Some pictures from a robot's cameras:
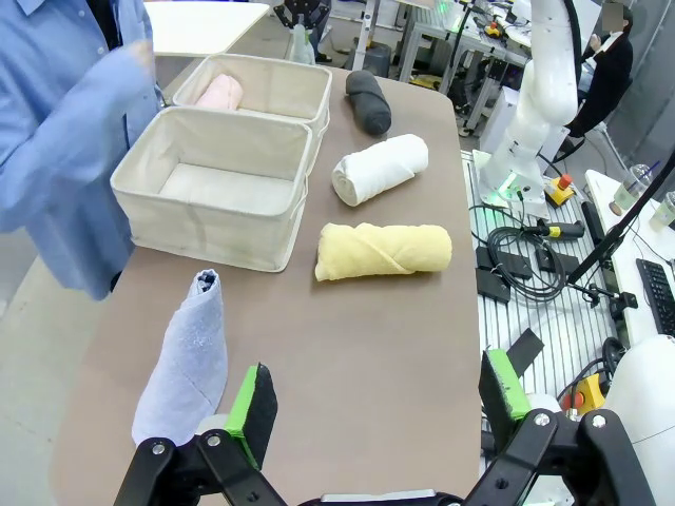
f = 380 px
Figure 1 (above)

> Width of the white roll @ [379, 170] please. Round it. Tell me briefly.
0.09 meters, roughly.
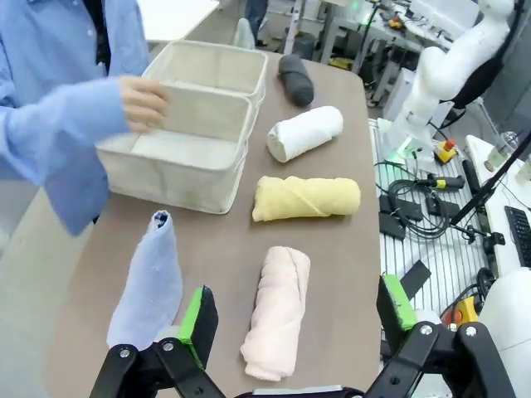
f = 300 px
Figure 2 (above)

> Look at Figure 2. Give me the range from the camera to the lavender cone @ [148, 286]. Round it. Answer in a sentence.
It's about 0.40 meters away.
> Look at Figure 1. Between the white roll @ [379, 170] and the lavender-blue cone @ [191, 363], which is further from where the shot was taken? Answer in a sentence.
I'd go with the white roll.
